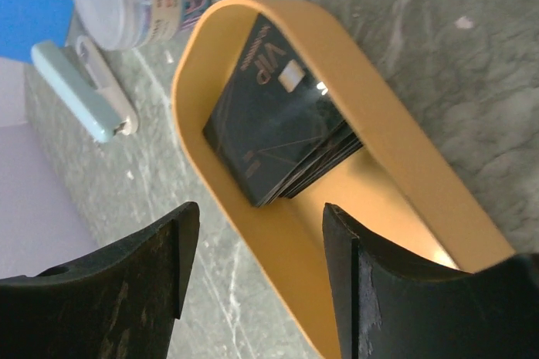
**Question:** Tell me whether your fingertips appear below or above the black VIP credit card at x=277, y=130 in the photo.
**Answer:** below

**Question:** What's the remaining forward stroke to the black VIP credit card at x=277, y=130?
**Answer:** 3.1 centimetres

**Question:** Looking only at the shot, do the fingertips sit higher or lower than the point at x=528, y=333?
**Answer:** higher

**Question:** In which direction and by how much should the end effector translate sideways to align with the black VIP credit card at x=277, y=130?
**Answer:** right 0.8 centimetres

